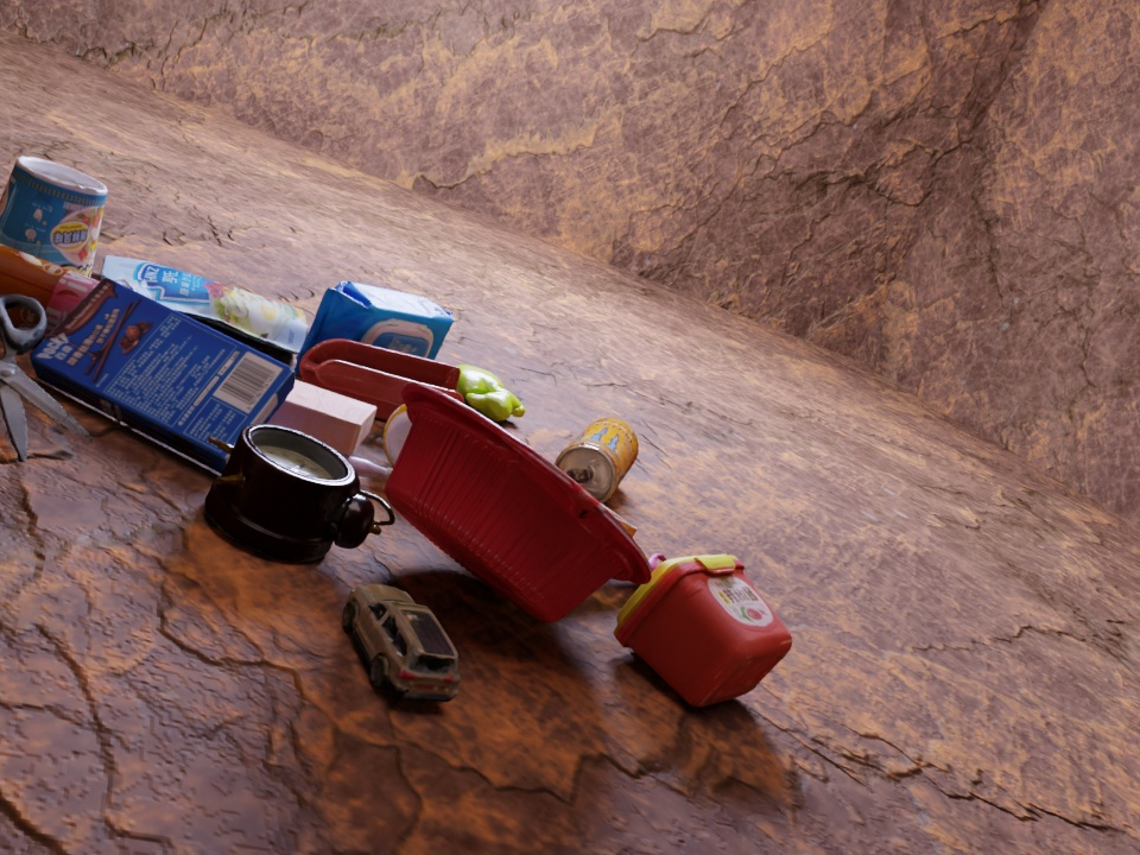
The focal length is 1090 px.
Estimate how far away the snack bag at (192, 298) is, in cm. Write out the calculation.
Edges: (104, 259), (307, 334)
Real size across the line of sight ≈ 20.1 cm
Apparent size = √((307 − 104)² + (334 − 259)²) = 216 px
Depth = focal length × real size / apparent size = 1090 × 20.1 / 216 = 101.4 cm
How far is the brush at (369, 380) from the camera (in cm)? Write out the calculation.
Edges: (304, 354), (454, 390)
Real size across the line of sight ≈ 13.4 cm
Apparent size = √((454 − 304)² + (390 − 354)²) = 154 px
Depth = focal length × real size / apparent size = 1090 × 13.4 / 154 = 94.8 cm
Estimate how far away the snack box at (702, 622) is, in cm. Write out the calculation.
Edges: (651, 571), (761, 680)
Real size across the line of sight ≈ 10.0 cm
Apparent size = √((761 − 651)² + (680 − 571)²) = 155 px
Depth = focal length × real size / apparent size = 1090 × 10.0 / 155 = 70.3 cm
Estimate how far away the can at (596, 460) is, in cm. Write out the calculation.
Edges: (627, 423), (577, 483)
Real size across the line of sight ≈ 7.2 cm
Apparent size = √((627 − 577)² + (483 − 423)²) = 78 px
Depth = focal length × real size / apparent size = 1090 × 7.2 / 78 = 100.6 cm
